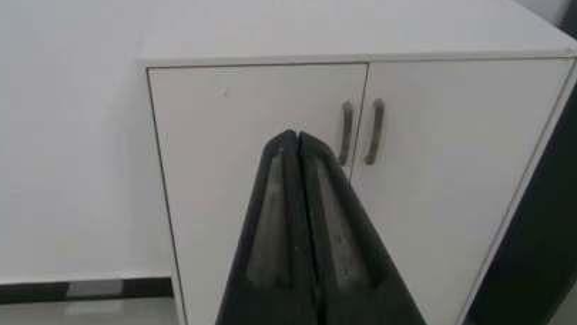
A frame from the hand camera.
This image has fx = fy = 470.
If I'm looking through this camera, how far away is the white cabinet seen at (218,147) in cm? 54.5 centimeters
Out of the point at (395,76) and the point at (469,161), which one is the farther away? the point at (469,161)
I need the actual distance from the white cabinet seen at (218,147) to the point at (395,76), not the on-screen one. In cm, please. 21.5 centimeters
depth from camera for the point at (208,158)
In cm, please. 55.3 centimeters
how much behind the point at (104,146) is the point at (83,288)
In cm, please. 20.9 centimeters
Estimate how far from the lens the point at (193,253) is. In cm, please. 64.9 centimeters
